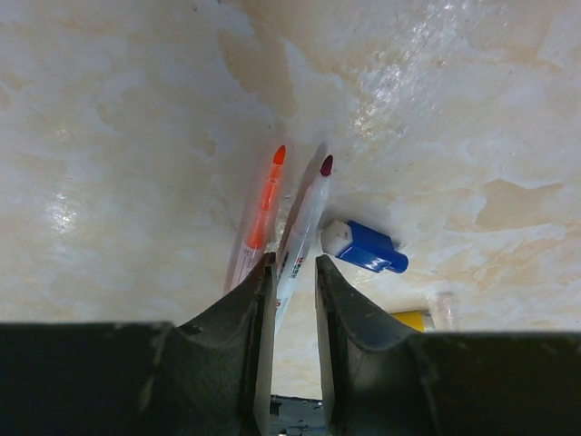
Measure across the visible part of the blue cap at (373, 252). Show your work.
Actual size: about 1.6 cm
Edge pixels: (367, 268), (381, 234)
Apparent size = sqrt((381 - 367)^2 + (268 - 234)^2) = 37 px
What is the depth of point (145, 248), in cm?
15.2
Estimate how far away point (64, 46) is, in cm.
9.1
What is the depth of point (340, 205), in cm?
13.7
